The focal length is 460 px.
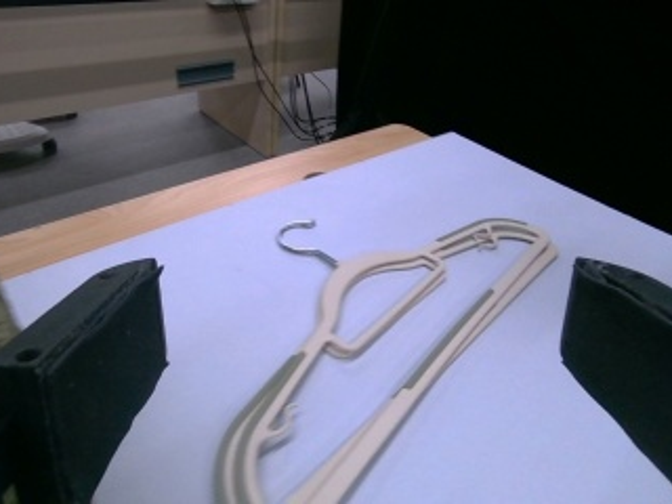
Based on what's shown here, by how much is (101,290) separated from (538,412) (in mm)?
331

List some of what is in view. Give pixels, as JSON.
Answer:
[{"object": "table hanger", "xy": [374, 316]}]

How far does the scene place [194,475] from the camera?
0.869ft

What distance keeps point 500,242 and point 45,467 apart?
489mm

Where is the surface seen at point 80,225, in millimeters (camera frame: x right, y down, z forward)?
(-268, -28, 464)

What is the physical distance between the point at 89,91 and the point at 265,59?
0.617 meters

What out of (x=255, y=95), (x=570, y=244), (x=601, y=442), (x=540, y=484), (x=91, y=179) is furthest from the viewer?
(x=255, y=95)

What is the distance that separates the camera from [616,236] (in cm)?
52.9

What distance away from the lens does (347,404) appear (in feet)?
1.037

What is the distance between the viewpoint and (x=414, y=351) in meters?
0.361

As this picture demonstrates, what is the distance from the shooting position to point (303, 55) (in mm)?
1717

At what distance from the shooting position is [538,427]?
0.320 metres

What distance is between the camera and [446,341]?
366 millimetres

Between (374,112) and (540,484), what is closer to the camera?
(540,484)

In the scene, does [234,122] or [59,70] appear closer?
[59,70]

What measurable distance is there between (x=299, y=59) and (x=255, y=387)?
162.3 cm

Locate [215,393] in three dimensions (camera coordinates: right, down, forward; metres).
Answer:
(-0.083, 0.098, 0.310)

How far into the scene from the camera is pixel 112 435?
0.234ft
